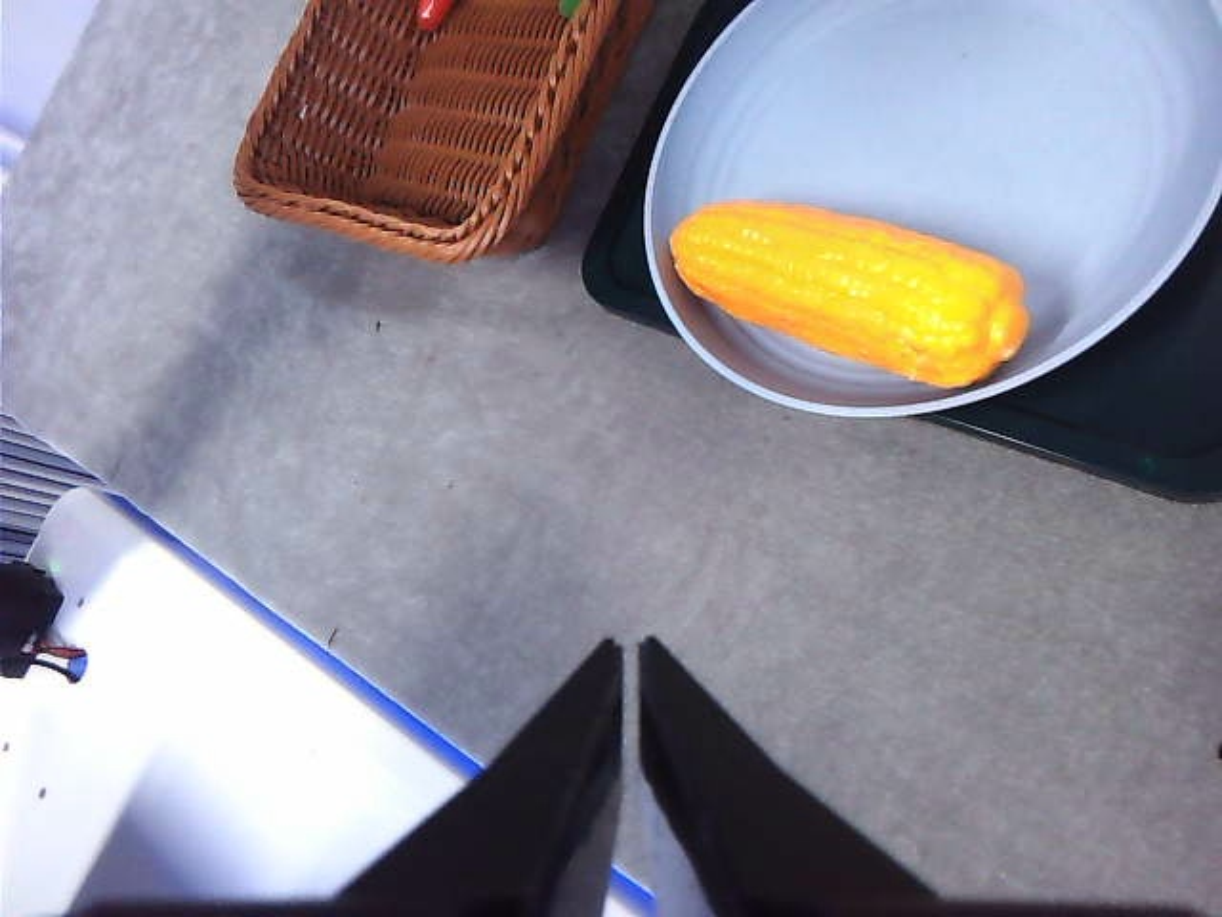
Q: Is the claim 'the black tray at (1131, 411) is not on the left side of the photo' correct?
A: Yes
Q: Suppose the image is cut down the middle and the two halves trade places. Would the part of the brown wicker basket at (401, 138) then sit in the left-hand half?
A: No
